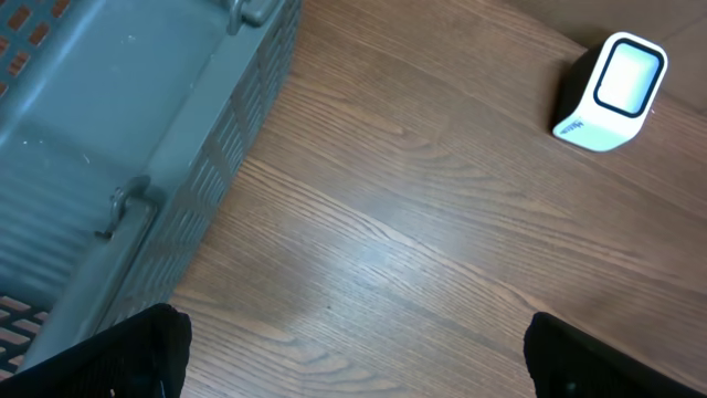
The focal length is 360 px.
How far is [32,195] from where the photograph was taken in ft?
1.212

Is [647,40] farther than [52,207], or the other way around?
[647,40]

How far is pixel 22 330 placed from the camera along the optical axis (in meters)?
0.299

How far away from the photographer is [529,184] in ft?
1.570

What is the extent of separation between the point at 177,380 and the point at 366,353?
34.5 centimetres

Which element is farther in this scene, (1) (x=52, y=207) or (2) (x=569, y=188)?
(2) (x=569, y=188)

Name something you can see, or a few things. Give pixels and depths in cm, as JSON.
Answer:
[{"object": "scanner", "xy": [611, 91], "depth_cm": 43.7}, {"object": "basket wall", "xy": [111, 132], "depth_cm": 39.1}]

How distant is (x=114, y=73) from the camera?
40.0 centimetres

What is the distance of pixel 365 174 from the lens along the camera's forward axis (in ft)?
1.453

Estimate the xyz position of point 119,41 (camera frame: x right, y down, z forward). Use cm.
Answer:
(-27.0, -18.2, 40.6)

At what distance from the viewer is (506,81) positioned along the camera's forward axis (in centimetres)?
49.8

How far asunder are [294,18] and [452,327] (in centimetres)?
37.3

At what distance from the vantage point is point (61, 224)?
370mm

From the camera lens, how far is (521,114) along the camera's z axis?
1.619 feet

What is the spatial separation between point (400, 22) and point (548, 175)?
289 mm

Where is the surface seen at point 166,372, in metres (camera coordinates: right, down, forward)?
(-0.047, 0.043, 0.089)

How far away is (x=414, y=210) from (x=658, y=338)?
1.231ft

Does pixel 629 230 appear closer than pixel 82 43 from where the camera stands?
No
